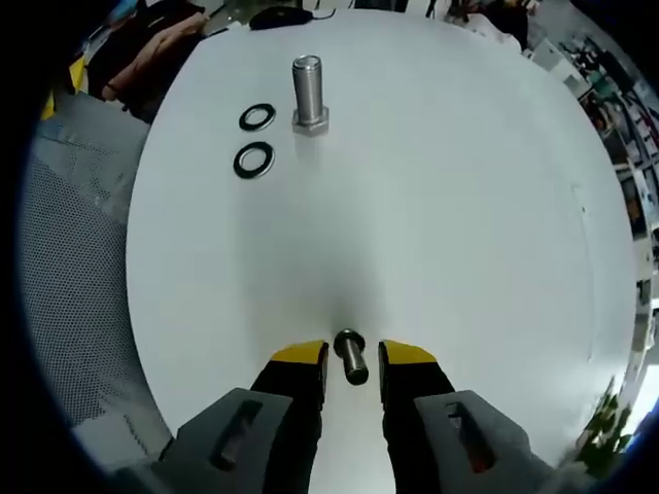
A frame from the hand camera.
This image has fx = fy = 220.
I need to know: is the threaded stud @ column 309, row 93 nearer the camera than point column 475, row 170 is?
yes

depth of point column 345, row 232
approx. 15.1 centimeters

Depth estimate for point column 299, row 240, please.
approx. 14.9 centimeters

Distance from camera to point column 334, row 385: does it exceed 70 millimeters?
yes

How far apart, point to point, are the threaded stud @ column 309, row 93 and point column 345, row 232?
approx. 10.4 centimeters

